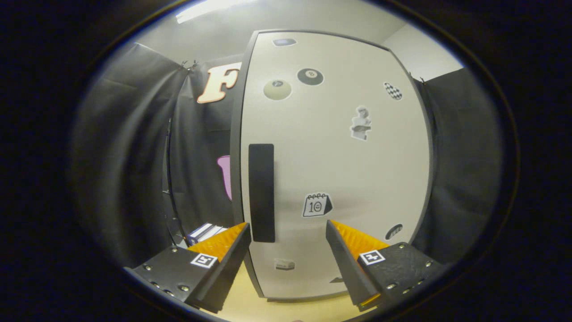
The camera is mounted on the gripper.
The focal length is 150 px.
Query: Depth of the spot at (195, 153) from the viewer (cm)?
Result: 63.9 cm, roughly.
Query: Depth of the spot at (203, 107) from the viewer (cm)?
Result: 62.9 cm, roughly.
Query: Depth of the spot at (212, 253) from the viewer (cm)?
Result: 7.8 cm, roughly.
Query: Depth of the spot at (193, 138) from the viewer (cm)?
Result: 63.7 cm, roughly.
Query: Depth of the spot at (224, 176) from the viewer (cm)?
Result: 63.8 cm, roughly.
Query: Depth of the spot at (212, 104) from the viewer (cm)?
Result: 62.7 cm, roughly.
